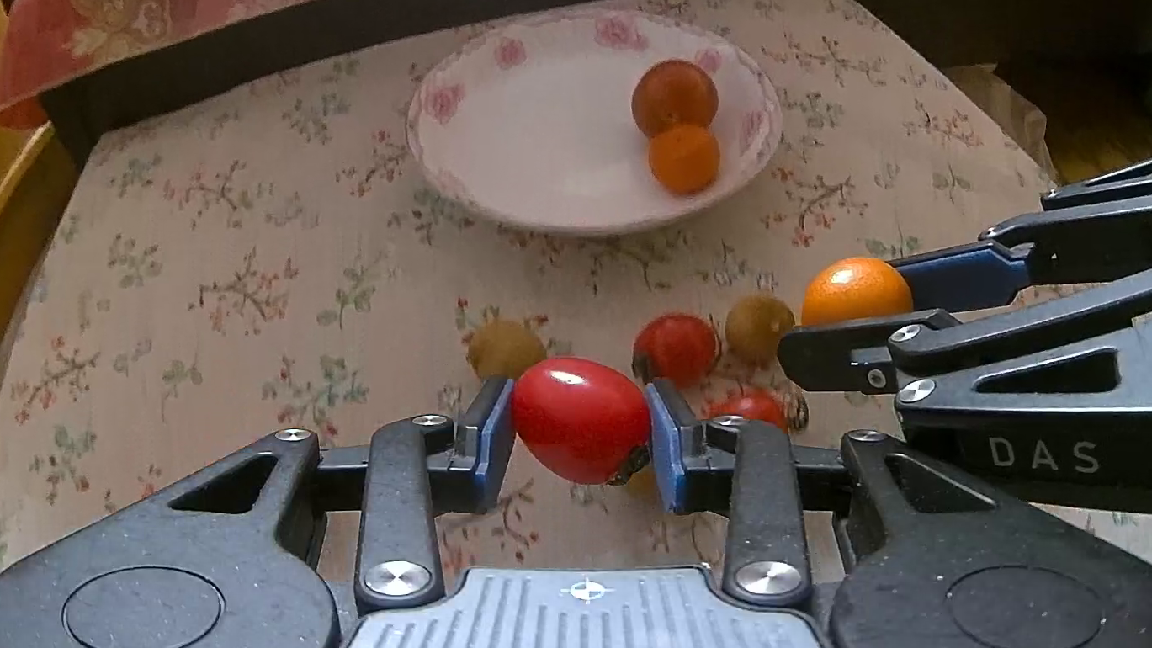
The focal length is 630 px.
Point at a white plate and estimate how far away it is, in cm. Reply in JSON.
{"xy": [520, 128], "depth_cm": 32.6}
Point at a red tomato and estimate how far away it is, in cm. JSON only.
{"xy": [581, 416], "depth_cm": 13.4}
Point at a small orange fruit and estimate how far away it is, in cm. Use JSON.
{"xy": [857, 288], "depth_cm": 15.9}
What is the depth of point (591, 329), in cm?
24.9
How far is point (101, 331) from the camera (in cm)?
24.3
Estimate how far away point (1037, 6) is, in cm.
53.7
